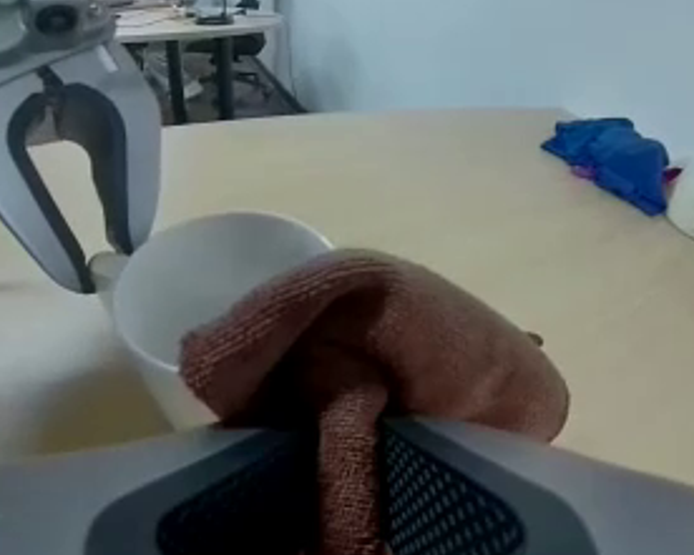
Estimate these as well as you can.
Please tell me the depth of the point at (584, 174) as seen from the camera. Measure in cm. 45.8 centimetres
Guess how far the brown cloth @ (380, 340) is from the lens. Measure in cm. 10.2 centimetres
How far apart are the brown cloth @ (380, 340) and the point at (227, 167) in real space, point to point? Measure in cm. 35.9 centimetres
Would you say the point at (612, 187) or the point at (446, 48) is farther from the camera? the point at (446, 48)
